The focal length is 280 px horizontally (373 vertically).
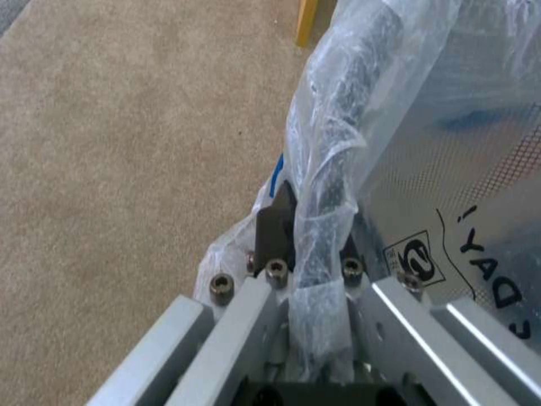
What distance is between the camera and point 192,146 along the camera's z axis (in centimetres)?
47.0

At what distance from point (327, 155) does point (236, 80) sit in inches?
19.24

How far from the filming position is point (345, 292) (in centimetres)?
9.1

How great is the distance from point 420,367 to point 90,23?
26.39 inches

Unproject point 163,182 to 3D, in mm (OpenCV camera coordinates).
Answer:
(-168, -26, 433)

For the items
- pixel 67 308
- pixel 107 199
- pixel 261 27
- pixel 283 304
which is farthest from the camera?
pixel 261 27

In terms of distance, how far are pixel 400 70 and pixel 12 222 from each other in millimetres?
479

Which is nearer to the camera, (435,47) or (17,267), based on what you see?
(435,47)

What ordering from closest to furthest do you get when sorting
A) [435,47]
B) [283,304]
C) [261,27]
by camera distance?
[283,304] < [435,47] < [261,27]

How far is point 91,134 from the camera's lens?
0.439m

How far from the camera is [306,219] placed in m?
0.102

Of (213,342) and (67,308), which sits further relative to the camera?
(67,308)

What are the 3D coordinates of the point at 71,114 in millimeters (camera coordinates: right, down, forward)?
(-326, -111, 445)

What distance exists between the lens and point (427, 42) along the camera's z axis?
0.372 feet

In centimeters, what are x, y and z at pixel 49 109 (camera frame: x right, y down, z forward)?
(-35.9, -11.7, 44.2)

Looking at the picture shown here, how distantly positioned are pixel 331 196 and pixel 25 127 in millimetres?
524

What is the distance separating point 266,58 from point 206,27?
138 millimetres

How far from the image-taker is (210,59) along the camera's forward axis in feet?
1.822

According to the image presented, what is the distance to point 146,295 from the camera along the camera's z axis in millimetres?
366

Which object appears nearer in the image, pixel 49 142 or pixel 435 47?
pixel 435 47

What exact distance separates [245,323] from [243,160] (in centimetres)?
41.7

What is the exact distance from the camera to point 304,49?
0.625 metres

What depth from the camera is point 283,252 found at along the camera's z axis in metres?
0.107
